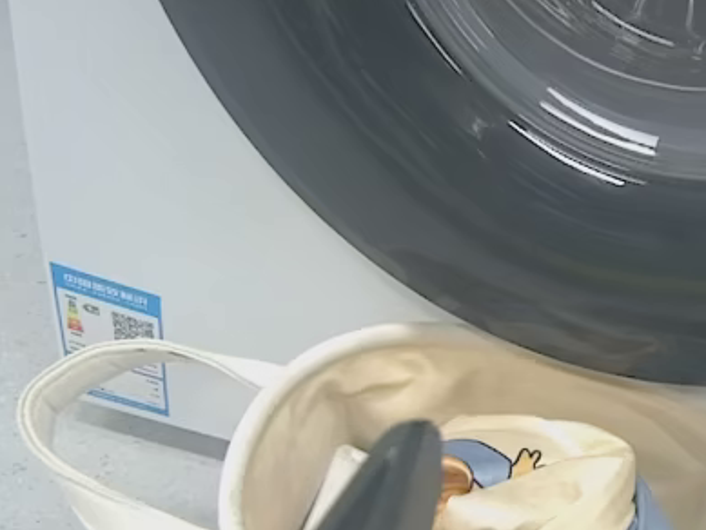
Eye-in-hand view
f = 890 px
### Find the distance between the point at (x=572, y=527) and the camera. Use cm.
Approx. 37.8 centimeters.

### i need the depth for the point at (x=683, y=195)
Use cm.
Approx. 42.7 centimeters.

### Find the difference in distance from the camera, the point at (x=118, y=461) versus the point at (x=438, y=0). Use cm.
Approx. 23.9 centimeters.

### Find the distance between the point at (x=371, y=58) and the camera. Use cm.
Approx. 43.9 centimeters.

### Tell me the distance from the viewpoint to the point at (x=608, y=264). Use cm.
Approx. 43.9 centimeters.

